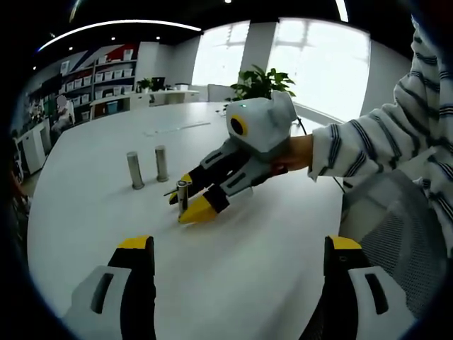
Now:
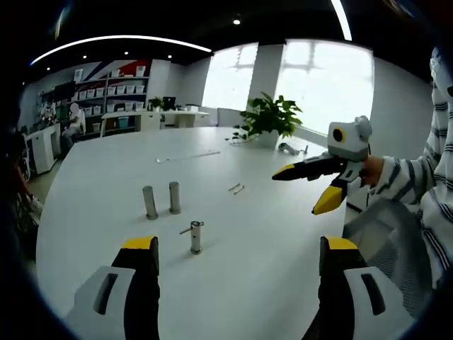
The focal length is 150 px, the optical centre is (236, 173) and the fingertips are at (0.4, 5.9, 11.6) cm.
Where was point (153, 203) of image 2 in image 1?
[138, 173]
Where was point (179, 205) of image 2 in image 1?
[166, 172]
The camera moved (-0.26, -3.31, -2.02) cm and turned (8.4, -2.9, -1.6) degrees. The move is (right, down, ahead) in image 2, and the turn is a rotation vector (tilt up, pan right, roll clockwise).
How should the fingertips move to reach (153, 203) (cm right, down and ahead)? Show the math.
In image 1: (138, 173)
Lens distortion: too large to triangulate
Depth ≈ 24.2 cm
Right of the camera ≈ -15.4 cm
Down from the camera ≈ 5.6 cm
Offset = (right, down, depth) − fingertips = (-15.4, 5.6, 24.2) − (0.4, 5.9, 11.6) = (-15.8, -0.3, 12.6) cm
Between the fingers? no
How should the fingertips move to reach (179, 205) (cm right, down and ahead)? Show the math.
In image 1: (166, 172)
Lens distortion: too large to triangulate
Depth ≈ 28.3 cm
Right of the camera ≈ -11.5 cm
Down from the camera ≈ 6.5 cm
Offset = (right, down, depth) − fingertips = (-11.5, 6.5, 28.3) − (0.4, 5.9, 11.6) = (-11.9, 0.6, 16.7) cm
Between the fingers? no
